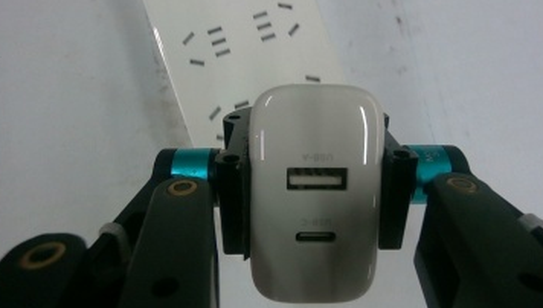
[request] Is the white power strip at (215,22) or the white USB charger at (314,191) the nearer one?
[reply] white USB charger
[request] Compute the depth of the spot at pixel (247,202) in camera coordinates. (Unit: centimetres) Leave out the unit.
[reply] 9.3
[request] How far off is the spot at pixel (134,176) from whoever took this picture? (Unit: centimetres) Leave out the unit.
[reply] 19.6
[request] Is the spot at pixel (218,5) out past 30 cm from the camera? Write 1 for yes and 0 for no.
[reply] 0
[request] How far does the white power strip at (215,22) sit from the white USB charger at (314,191)? (Unit: centimetres) Leave out the unit.
[reply] 12.3
